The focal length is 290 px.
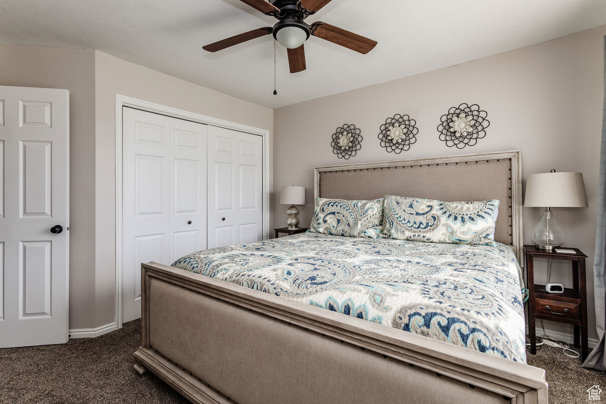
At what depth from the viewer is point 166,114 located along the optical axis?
9.89 feet

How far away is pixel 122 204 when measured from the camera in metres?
2.66

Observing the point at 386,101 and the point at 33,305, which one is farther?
the point at 386,101

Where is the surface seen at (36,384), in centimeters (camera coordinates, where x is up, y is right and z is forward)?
(-110, -161, 178)

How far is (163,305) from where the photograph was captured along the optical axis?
168 centimetres

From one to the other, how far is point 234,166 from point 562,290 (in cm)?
337

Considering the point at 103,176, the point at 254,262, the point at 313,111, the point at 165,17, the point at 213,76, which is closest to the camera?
the point at 254,262

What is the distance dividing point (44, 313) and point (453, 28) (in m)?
3.83

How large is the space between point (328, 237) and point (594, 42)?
2.53m

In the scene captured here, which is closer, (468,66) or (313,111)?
(468,66)

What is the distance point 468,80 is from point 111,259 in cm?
361

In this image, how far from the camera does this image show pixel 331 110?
3.65m

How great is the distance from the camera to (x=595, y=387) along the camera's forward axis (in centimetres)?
173

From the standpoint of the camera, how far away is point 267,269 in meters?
1.44

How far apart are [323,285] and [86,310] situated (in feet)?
7.59

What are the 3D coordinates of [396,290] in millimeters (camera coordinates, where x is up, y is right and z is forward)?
(-330, 348, 1099)

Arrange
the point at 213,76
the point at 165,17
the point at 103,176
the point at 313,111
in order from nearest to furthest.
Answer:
1. the point at 165,17
2. the point at 103,176
3. the point at 213,76
4. the point at 313,111

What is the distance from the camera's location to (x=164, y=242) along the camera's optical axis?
3.03 meters

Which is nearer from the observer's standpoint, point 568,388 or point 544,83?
point 568,388

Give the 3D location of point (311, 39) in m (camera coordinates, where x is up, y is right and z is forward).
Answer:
(1.30, 0.07, 2.35)

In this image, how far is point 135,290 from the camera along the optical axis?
2799mm

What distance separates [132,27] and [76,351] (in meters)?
2.44

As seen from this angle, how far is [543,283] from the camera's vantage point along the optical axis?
2.41 metres
